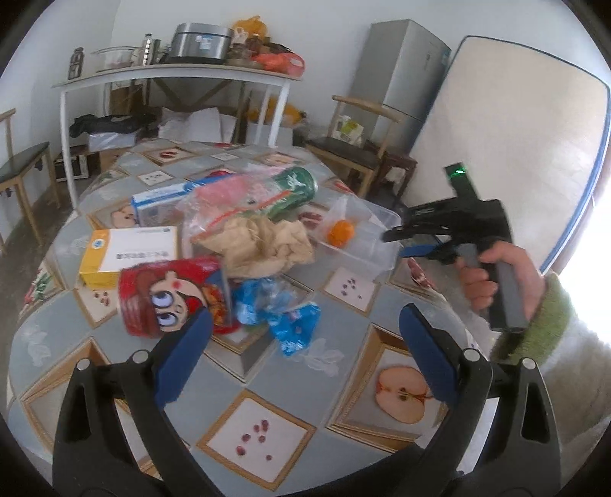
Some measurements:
Depth reading at the crumpled brown paper at (x=264, y=245)?
A: 9.2 centimetres B: 25.0 centimetres C: 15.2 centimetres
Answer: B
How far is it from the green can at (x=298, y=187) over to the blue wrapper at (x=283, y=317)?
A: 15.4 centimetres B: 10.9 centimetres C: 30.8 centimetres D: 21.8 centimetres
Answer: D
Not the pixel distance, the real one: how far is point (x=346, y=72) from the crumpled brown paper at (x=264, y=245)?
A: 758.3 centimetres B: 518.1 centimetres C: 354.0 centimetres D: 241.9 centimetres
Answer: D
Does the camera see the green can at (x=298, y=187) from a shorter distance than the blue wrapper at (x=283, y=317)?
A: No B: Yes
Answer: A
Which is more close to camera, point (x=206, y=298) or point (x=493, y=244)?
A: point (x=493, y=244) B: point (x=206, y=298)
Answer: B
Is point (x=200, y=299) less than 30 centimetres from the camera?
A: Yes B: No
Answer: A
How far do you reckon point (x=493, y=244) is from point (x=250, y=242)?
A: 26.5 centimetres B: 56.7 centimetres
Answer: A
camera to point (x=453, y=378) distance pls
A: 6.0 centimetres B: 25.5 centimetres C: 9.8 centimetres D: 15.8 centimetres
Answer: A
